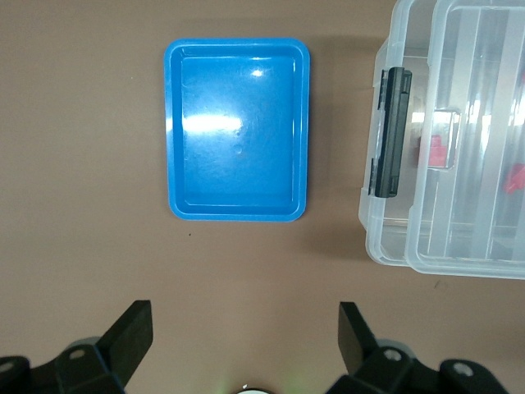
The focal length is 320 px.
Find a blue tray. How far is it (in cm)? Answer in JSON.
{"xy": [238, 90], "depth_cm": 60.3}
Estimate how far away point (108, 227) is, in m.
0.655
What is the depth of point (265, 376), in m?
0.696
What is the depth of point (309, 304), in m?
0.666
